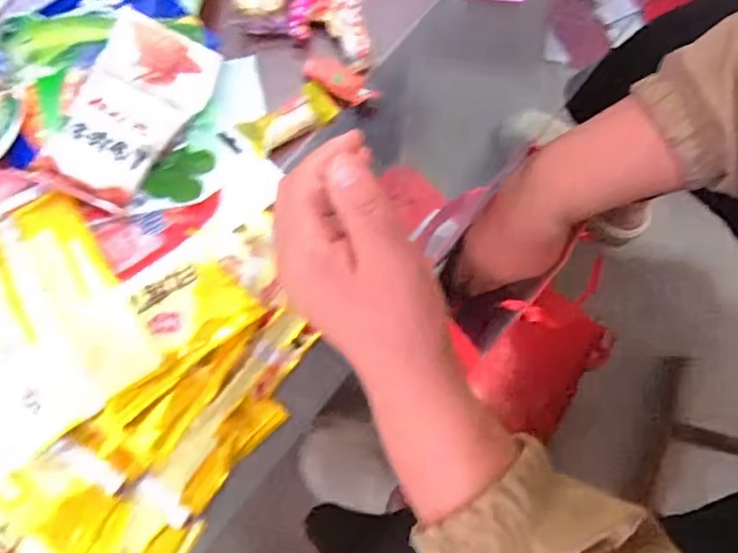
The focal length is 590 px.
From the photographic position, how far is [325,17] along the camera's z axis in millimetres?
456

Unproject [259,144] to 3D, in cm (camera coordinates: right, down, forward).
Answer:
(-8.2, -9.9, 43.4)

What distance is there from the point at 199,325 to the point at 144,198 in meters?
0.100

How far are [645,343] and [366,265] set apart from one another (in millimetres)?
800

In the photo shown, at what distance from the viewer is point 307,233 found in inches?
11.26

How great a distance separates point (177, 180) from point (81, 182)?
0.204ft

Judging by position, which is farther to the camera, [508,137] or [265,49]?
[508,137]

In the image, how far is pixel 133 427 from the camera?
338mm

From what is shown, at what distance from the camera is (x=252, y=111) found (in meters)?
0.490

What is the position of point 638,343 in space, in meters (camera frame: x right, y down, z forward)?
(0.423, 0.102, 0.942)

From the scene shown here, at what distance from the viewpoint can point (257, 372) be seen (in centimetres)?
38.5

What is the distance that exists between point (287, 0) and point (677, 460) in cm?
82.0

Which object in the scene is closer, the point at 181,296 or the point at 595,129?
the point at 181,296

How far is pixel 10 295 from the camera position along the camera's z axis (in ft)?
1.179

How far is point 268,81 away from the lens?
486 mm

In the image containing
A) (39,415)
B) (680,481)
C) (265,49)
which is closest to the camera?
(39,415)

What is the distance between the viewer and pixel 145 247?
39.3 centimetres

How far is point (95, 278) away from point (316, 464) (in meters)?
0.511

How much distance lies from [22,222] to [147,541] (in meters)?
0.214

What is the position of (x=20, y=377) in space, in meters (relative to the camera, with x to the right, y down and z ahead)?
(-0.198, 0.056, 0.345)

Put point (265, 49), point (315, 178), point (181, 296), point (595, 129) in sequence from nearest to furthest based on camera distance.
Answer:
1. point (315, 178)
2. point (181, 296)
3. point (595, 129)
4. point (265, 49)

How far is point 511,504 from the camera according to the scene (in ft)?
0.899

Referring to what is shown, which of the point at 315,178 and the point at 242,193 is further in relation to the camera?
the point at 242,193
